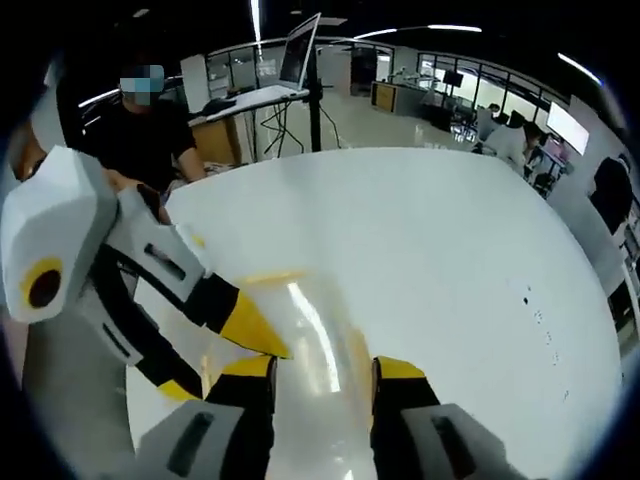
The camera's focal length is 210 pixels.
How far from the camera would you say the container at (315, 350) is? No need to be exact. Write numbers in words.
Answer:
One hundred ninety-two millimetres.
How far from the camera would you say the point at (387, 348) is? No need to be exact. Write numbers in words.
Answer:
One hundred ninety-one millimetres.
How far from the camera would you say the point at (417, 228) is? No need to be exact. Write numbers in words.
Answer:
Three hundred millimetres.
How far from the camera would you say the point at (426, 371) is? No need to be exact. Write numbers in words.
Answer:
One hundred seventy-one millimetres.
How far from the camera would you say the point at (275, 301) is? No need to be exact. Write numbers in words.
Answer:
Two hundred twenty-six millimetres.
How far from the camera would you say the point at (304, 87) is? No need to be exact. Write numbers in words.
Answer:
Four hundred two millimetres.
